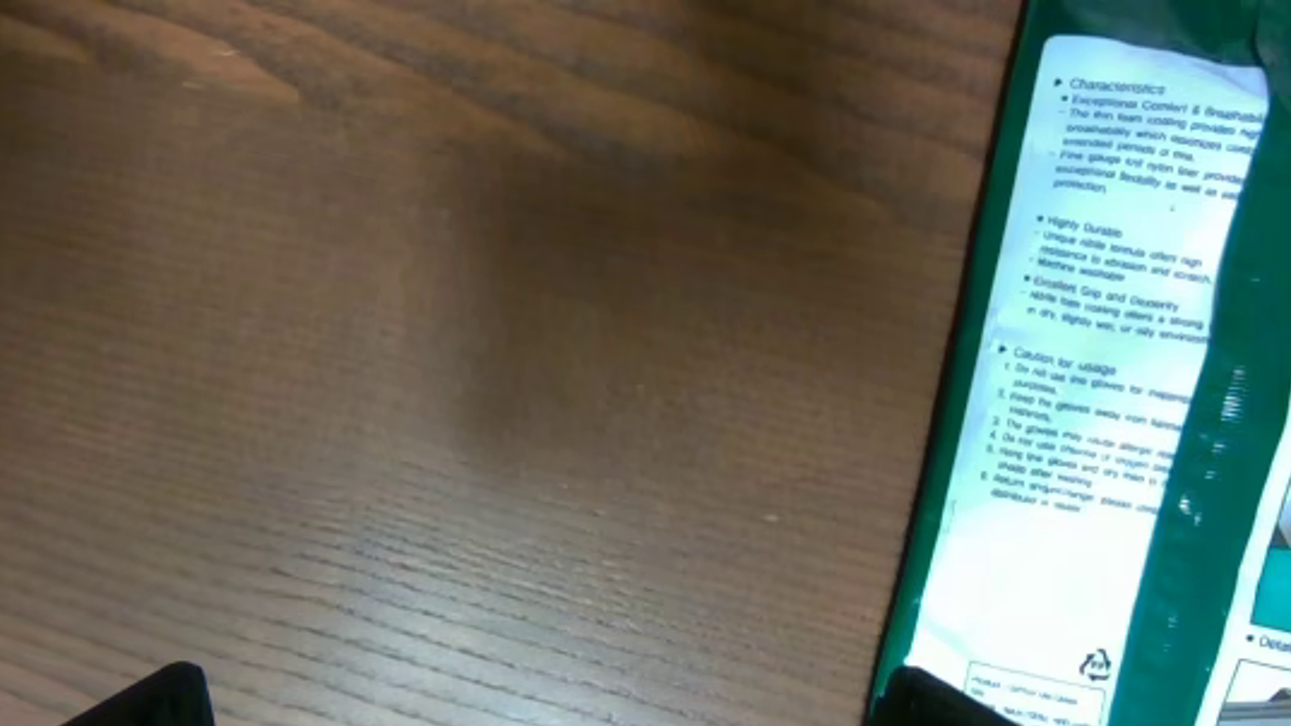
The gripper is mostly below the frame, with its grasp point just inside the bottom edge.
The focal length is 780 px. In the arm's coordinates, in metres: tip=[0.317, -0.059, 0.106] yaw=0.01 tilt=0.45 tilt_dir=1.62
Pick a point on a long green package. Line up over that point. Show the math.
Long green package: at (1097, 599)
Where the gripper would land: (539, 558)
Offset right in the image ≈ 0.137 m
Offset up in the image ≈ -0.005 m
Image right, in the arm's axes = (cos(yaw), sin(yaw)) = (cos(0.01), sin(0.01)) = (1.000, 0.010)
Image up, in the arm's axes = (-sin(yaw), cos(yaw)) = (-0.010, 1.000)
Move = offset right × image right + offset up × image up = 0.137 × (1.000, 0.010) + (-0.005) × (-0.010, 1.000) = (0.137, -0.004) m
New position = tip + move = (0.317, -0.059) + (0.137, -0.004) = (0.454, -0.063) m
Distance to move = √(0.137² + (-0.004)²) = 0.137 m
Lined up to begin with (within 0.02 m)? 0.137 ≥ 0.02, so no
